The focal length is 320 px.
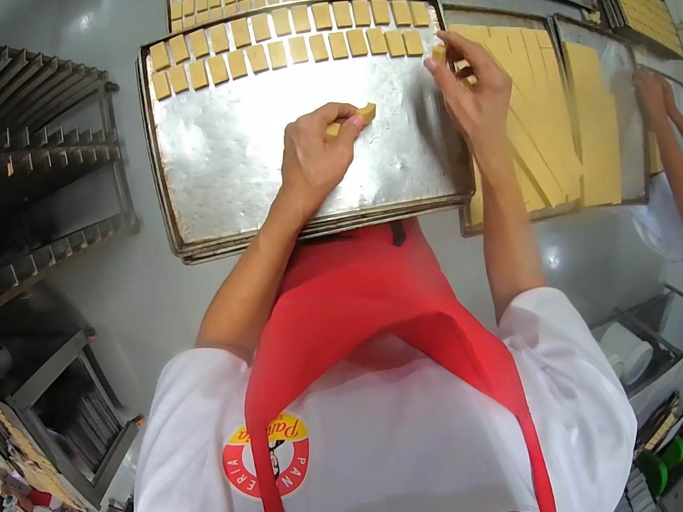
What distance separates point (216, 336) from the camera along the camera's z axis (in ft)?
1.140

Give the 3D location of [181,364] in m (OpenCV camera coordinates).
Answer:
(-0.159, 0.109, 0.273)

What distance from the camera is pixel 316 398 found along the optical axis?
8.13 inches

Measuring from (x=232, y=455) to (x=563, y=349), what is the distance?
0.995ft

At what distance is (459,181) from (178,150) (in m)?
0.410

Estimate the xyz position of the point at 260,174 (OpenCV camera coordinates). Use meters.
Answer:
(-0.112, -0.114, 0.422)

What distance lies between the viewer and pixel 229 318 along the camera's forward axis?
13.63 inches

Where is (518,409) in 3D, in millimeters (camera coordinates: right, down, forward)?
(138, 117, 195)

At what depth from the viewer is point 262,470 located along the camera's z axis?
170 mm

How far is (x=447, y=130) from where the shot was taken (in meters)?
0.419

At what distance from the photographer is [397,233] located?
0.601 meters

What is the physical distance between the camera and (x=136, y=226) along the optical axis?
1.152 meters

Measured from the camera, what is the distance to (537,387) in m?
0.219

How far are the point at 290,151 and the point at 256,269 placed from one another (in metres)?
0.134

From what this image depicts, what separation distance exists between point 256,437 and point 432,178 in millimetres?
394

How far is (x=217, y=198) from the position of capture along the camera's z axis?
0.419 metres

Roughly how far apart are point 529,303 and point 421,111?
0.295m
